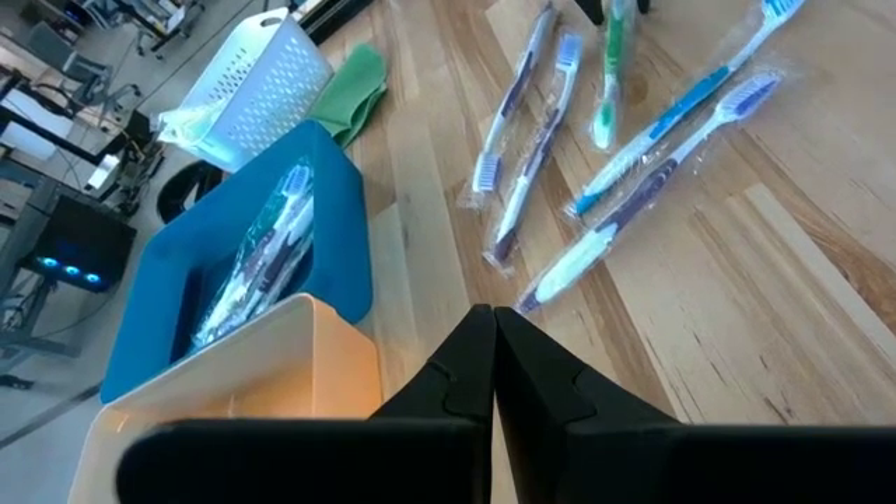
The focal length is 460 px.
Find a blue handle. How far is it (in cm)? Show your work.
Location: (702, 90)
Opposite edges: (650, 135), (727, 68)
Size in the image = √((727 − 650)² + (135 − 68)²) = 102 px
Actual size ≈ 5.9 cm
Distance from the camera = focal length × actual size ÷ size in the image = 460 × 5.9 ÷ 102 = 26.6 cm
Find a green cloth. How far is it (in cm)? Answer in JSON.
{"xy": [356, 86], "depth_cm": 49.7}
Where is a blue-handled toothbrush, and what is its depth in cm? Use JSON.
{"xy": [641, 142], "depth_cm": 27.2}
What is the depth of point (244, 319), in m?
0.407
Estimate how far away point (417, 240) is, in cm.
35.1
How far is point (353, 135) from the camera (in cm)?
47.0
